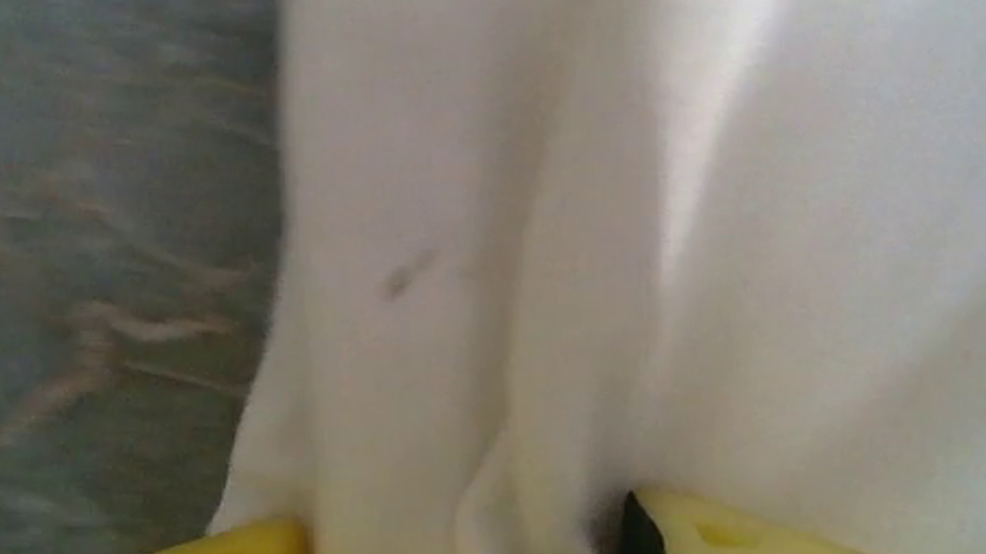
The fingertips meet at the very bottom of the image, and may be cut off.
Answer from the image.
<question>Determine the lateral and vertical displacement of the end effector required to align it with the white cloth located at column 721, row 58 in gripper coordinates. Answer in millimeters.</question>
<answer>29 mm right, 46 mm up</answer>
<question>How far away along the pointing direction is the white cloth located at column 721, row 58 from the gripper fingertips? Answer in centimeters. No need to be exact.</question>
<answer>about 3 cm</answer>
